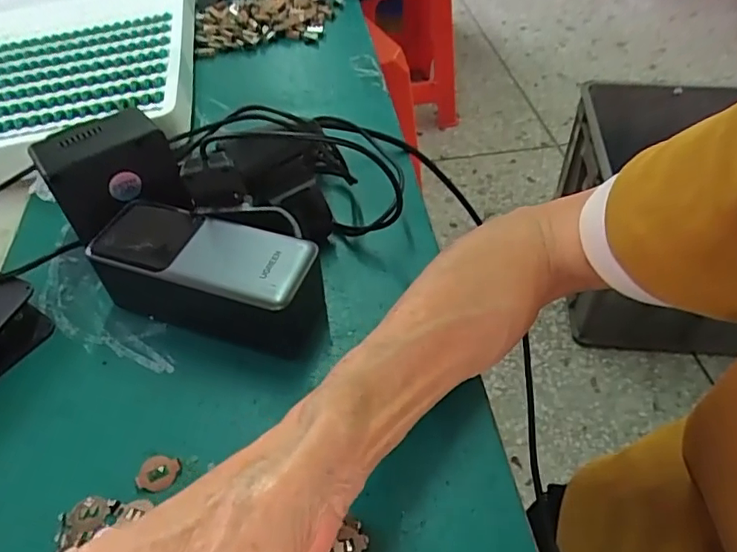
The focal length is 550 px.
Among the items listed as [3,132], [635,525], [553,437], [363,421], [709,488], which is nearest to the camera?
[363,421]

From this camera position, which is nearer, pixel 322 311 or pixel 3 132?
pixel 322 311

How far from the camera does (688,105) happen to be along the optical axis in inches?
49.80

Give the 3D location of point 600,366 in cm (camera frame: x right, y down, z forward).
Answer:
(50.5, 19.8, 119.6)

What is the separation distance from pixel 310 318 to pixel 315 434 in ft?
0.47

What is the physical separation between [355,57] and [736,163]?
421 mm

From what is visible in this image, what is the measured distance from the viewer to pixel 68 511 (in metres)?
0.27

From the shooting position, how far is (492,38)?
8.196 feet

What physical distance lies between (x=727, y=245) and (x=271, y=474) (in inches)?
7.90

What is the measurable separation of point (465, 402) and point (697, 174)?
0.16 m

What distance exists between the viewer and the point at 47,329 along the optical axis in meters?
0.34

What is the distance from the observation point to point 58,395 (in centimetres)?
30.9

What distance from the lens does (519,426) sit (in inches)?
42.53

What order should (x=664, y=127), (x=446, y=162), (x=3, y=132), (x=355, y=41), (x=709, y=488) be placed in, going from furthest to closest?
1. (x=446, y=162)
2. (x=664, y=127)
3. (x=355, y=41)
4. (x=3, y=132)
5. (x=709, y=488)

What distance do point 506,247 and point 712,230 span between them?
103 mm

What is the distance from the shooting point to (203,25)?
23.93 inches

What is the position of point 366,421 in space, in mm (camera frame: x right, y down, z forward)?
(-1, 58, 219)

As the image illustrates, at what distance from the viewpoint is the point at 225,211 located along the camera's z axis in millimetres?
342

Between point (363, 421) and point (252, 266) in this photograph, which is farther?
point (252, 266)

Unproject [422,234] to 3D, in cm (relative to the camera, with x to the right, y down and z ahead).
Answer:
(3.9, -3.0, 39.5)

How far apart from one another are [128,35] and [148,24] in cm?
2.7

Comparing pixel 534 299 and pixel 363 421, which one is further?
pixel 534 299

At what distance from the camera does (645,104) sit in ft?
4.10
